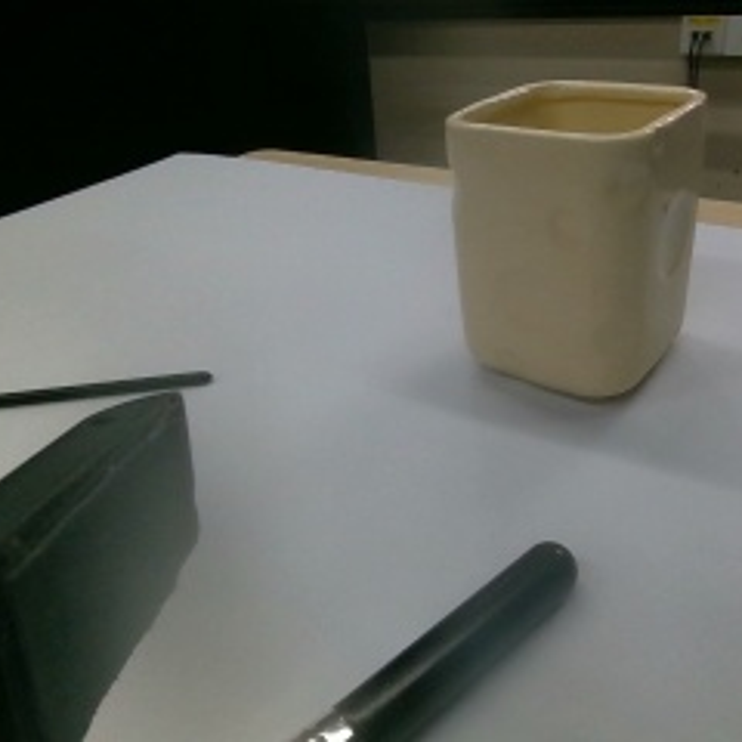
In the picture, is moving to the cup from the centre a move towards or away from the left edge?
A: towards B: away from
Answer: B
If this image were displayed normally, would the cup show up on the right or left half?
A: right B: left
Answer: A
